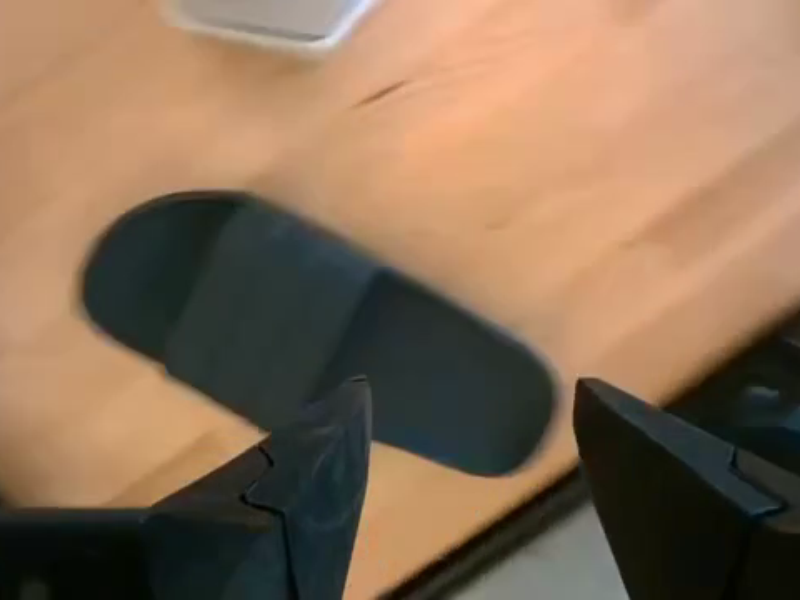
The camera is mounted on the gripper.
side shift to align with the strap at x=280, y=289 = 73 millimetres left
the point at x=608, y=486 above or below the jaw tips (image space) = below
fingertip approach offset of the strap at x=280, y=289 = 150 millimetres
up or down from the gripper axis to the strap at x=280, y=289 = down
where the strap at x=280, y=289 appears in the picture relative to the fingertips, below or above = above
